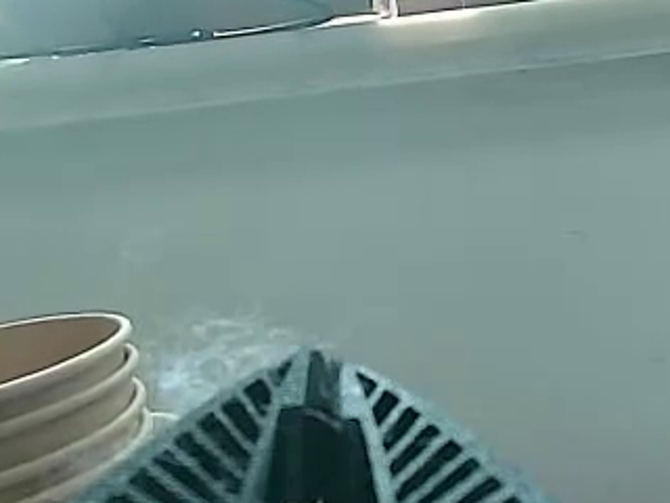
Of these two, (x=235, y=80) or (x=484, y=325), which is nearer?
(x=235, y=80)

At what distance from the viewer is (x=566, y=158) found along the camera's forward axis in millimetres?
467

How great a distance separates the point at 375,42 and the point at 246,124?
0.09 m

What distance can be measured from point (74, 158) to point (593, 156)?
0.864ft

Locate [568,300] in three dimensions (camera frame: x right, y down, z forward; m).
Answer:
(0.120, 0.025, 0.482)

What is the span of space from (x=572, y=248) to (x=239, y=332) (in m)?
0.18

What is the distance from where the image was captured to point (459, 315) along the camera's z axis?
1.601 ft

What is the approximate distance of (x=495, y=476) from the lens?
0.10 meters

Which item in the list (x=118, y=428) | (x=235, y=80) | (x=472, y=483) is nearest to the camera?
(x=472, y=483)

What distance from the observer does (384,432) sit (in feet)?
0.37

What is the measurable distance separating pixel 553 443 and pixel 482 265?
102 millimetres

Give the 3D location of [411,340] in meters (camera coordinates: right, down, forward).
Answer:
(0.040, 0.046, 0.493)

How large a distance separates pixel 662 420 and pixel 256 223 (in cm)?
23.4

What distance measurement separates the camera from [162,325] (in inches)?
19.76

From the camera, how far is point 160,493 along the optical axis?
0.10 meters

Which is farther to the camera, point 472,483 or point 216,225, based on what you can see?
point 216,225

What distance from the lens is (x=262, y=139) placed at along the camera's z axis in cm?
47.8

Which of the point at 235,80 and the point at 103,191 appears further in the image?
the point at 103,191

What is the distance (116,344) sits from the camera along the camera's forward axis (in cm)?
22.2

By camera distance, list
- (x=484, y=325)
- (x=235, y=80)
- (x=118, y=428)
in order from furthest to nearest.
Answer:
(x=484, y=325), (x=235, y=80), (x=118, y=428)

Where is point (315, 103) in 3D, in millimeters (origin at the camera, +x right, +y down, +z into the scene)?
(-10, -74, 472)

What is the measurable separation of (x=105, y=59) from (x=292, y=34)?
0.09 metres

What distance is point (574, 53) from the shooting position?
0.43 meters
